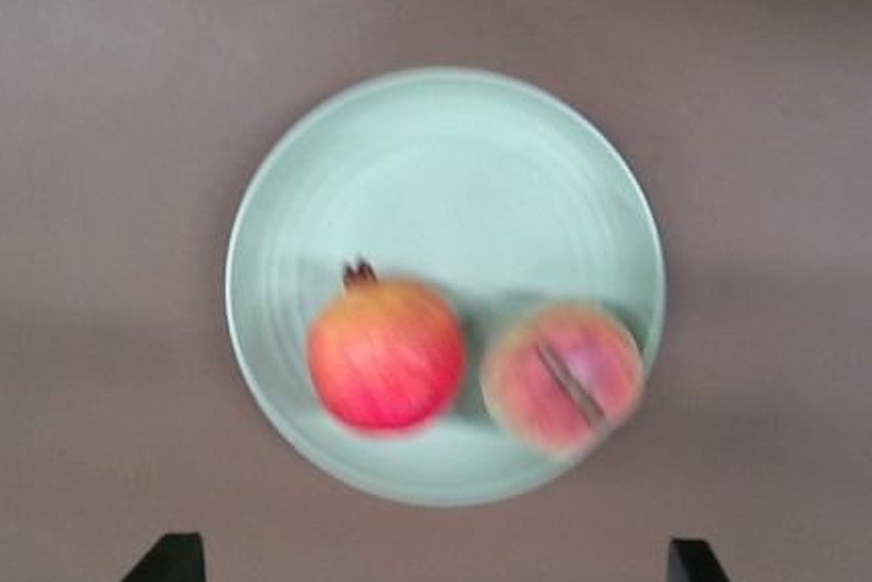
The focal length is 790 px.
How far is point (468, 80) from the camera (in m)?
0.405
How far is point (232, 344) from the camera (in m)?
0.430
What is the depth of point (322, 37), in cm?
41.0
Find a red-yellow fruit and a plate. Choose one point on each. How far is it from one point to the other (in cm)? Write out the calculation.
Red-yellow fruit: pixel (383, 346), depth ≈ 35.7 cm
Plate: pixel (456, 176), depth ≈ 42.2 cm
Gap across the image ≈ 9.0 cm
Depth gap = 42.2 − 35.7 = 6.5 cm
Distance = √(gap across the image² + depth gap²) = √(9.0² + 6.5²) = 11.1 cm
